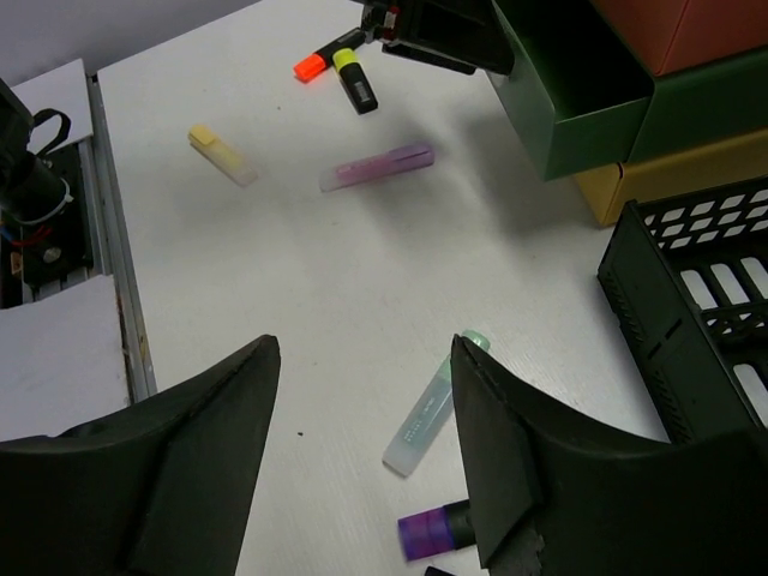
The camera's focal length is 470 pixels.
Is the gap between the fingertips and the yellow bottom drawer at 672,180 smaller than 0.7 m? (yes/no) Yes
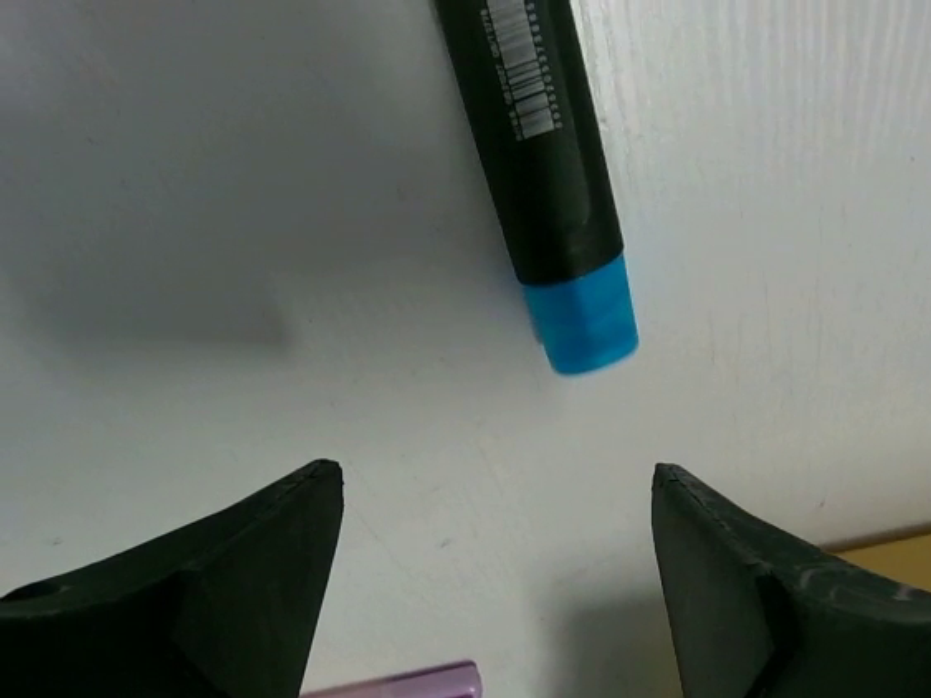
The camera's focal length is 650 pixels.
Is the gap between the fingertips and the black blue-capped marker at 553,182 smaller than 0.04 m? (yes/no) No
